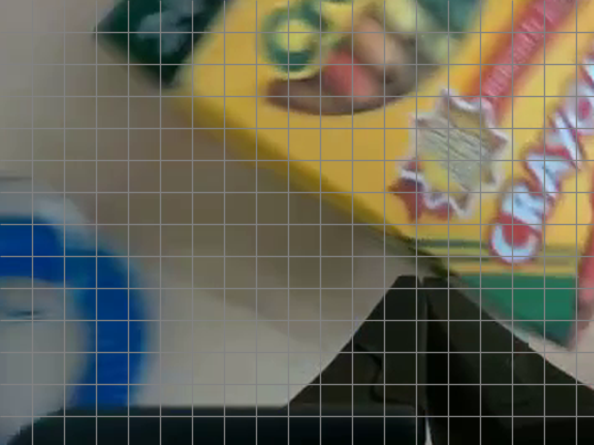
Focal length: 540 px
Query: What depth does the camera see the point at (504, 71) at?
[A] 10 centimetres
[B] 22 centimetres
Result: A
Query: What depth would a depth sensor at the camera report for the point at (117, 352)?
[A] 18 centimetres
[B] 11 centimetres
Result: B
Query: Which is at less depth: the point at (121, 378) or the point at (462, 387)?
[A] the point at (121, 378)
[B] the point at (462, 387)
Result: B
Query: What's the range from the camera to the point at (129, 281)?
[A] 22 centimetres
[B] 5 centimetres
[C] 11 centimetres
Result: C
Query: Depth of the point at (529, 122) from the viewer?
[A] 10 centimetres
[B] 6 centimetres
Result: A
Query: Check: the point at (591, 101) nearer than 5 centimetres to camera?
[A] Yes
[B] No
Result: B
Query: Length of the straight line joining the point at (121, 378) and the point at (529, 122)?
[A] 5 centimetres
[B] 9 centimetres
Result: B
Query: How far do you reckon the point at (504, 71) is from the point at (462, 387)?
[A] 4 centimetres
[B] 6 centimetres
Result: B
